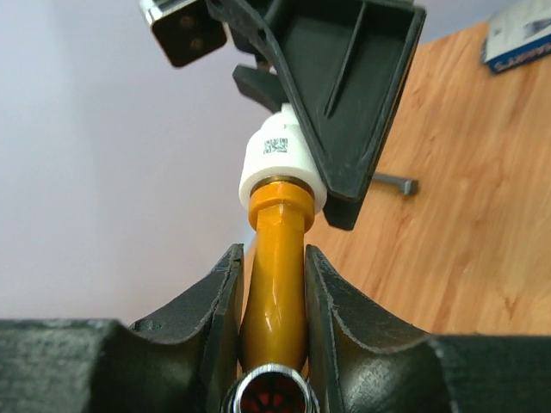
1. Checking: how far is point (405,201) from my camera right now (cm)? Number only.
54.2
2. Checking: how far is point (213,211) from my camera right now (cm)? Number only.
76.0
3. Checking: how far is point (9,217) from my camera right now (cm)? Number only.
56.4
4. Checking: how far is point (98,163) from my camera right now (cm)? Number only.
63.6
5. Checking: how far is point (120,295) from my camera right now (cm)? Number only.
65.5
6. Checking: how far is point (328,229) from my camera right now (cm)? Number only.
63.1
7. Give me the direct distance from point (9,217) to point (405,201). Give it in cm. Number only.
59.7
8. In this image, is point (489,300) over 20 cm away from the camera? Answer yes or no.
yes
